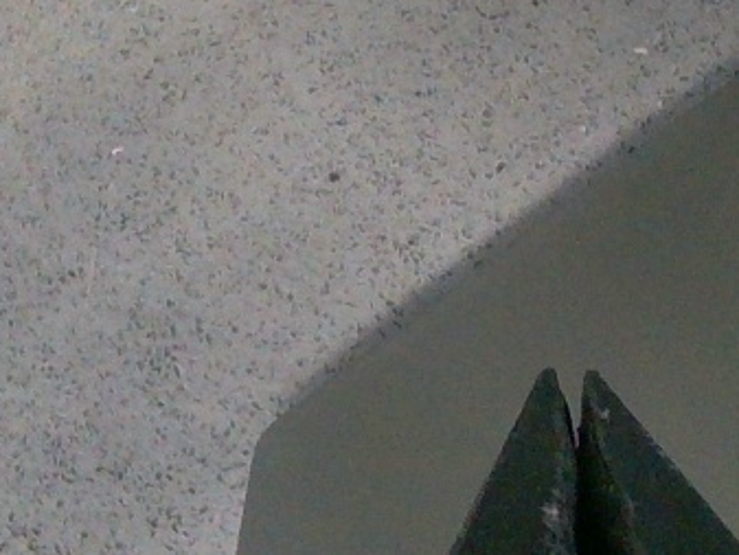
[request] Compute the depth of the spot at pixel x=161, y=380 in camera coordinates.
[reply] 307 millimetres
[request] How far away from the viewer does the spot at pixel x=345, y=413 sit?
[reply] 278 millimetres
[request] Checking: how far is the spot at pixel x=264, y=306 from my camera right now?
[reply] 303 millimetres
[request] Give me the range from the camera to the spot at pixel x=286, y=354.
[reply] 296 millimetres
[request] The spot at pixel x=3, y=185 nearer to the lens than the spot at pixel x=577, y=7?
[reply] nope
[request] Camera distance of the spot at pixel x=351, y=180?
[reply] 304 millimetres
